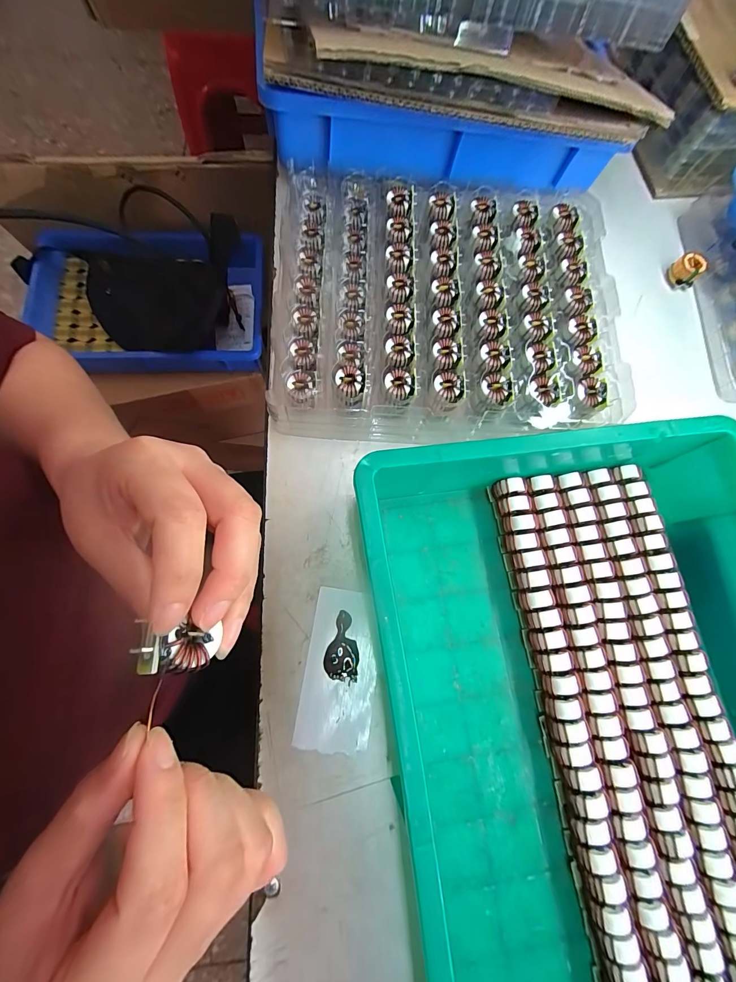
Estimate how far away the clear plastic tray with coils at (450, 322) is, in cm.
33.3
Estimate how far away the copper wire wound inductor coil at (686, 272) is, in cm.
38.5
